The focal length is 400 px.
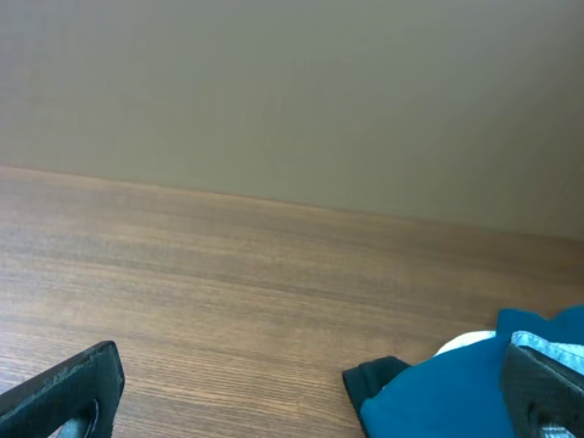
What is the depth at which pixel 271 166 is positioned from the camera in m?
0.614

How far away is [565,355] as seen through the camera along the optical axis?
1.059 ft

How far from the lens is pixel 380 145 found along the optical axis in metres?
0.576

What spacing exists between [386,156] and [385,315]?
26.7 cm

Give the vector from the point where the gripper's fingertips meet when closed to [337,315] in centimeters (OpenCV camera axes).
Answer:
(4.0, 6.4, 30.5)

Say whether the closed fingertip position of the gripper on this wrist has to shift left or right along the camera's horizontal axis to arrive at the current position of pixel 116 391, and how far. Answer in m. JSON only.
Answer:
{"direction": "left", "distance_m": 0.048}

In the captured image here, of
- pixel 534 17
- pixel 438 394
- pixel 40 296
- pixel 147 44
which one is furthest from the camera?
pixel 147 44

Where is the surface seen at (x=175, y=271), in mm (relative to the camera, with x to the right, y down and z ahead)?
(-128, 59, 448)

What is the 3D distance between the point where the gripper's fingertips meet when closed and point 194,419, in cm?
23.3

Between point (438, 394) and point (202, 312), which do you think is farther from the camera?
point (202, 312)

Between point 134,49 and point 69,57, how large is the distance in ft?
0.322

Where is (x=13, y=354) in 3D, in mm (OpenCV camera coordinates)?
(-221, 108, 329)

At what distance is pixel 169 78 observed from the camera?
0.574 m

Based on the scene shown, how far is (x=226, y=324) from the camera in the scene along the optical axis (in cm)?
37.8

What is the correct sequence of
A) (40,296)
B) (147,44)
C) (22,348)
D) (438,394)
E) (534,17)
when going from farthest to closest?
(147,44), (534,17), (40,296), (22,348), (438,394)

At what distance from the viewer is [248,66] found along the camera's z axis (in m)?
0.551

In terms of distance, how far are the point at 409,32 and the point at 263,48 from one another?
0.639 ft

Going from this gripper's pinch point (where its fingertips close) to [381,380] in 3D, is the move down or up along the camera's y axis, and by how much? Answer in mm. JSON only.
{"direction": "down", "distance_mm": 95}

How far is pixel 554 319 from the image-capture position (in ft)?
1.355

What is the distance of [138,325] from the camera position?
0.369 metres

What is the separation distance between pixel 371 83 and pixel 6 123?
0.564 meters

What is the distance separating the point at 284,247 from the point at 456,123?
30.2 centimetres

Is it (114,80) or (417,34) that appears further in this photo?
(114,80)

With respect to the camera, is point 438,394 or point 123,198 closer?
point 438,394

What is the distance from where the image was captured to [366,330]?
0.384 metres

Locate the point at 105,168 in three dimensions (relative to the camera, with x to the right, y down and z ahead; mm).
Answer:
(-299, -81, 656)

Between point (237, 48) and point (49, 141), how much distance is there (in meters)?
0.344
